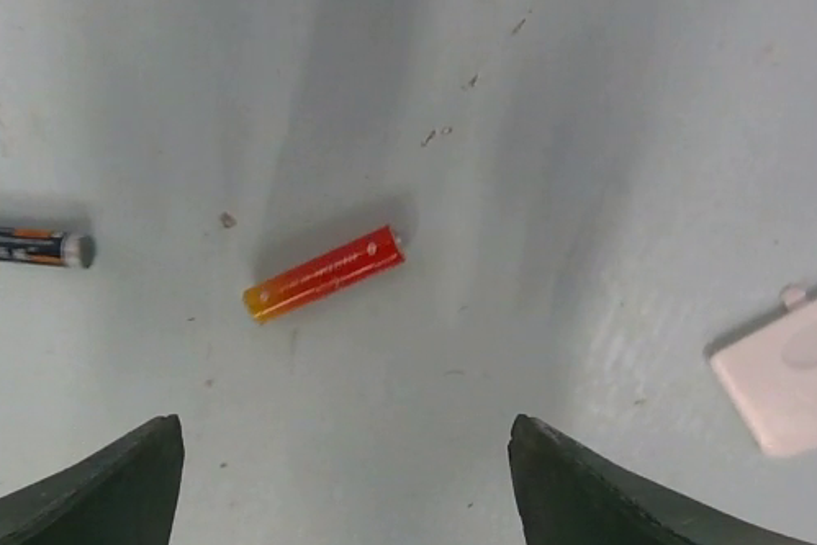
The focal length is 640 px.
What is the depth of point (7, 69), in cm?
16.6
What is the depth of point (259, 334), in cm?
17.9
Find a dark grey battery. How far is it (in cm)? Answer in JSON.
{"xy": [20, 246], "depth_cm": 17.2}
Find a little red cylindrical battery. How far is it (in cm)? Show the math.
Position in the image: (372, 254)
Opposite edges: (249, 310), (398, 242)
Size in the image = √((398 - 249)² + (310 - 242)²) = 164 px
True size ≈ 4.3 cm
Depth = focal length · true size / size in the image = 640 · 4.3 / 164 = 16.8 cm
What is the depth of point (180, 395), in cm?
18.9
